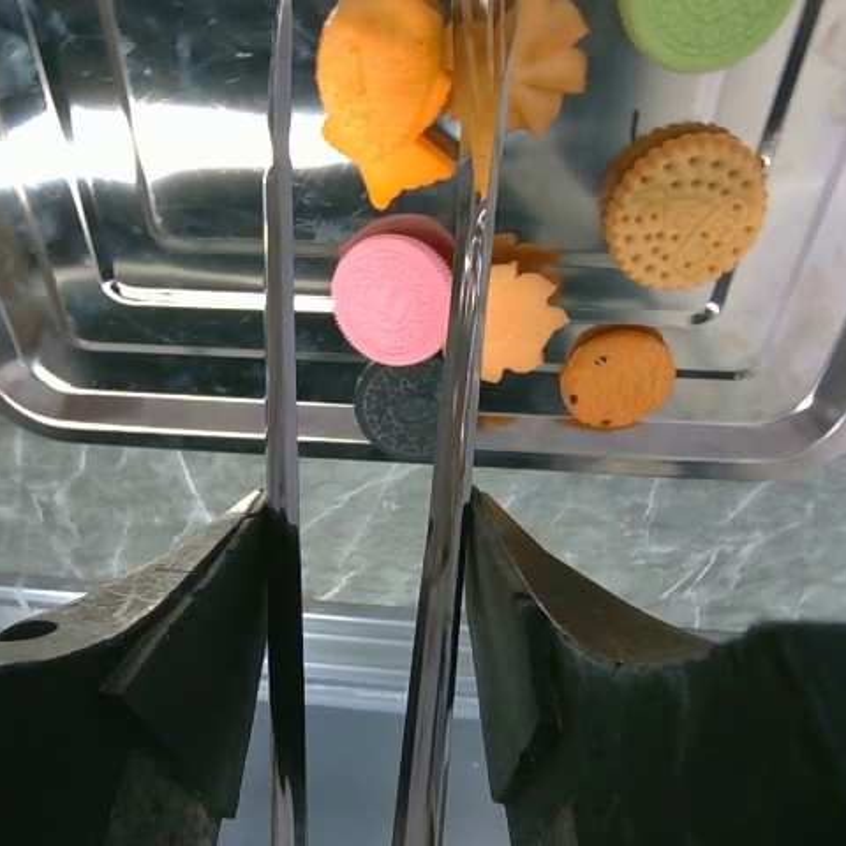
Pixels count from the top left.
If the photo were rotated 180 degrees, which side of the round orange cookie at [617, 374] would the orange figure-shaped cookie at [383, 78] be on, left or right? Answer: right
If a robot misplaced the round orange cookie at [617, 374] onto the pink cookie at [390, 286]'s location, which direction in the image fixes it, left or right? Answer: right
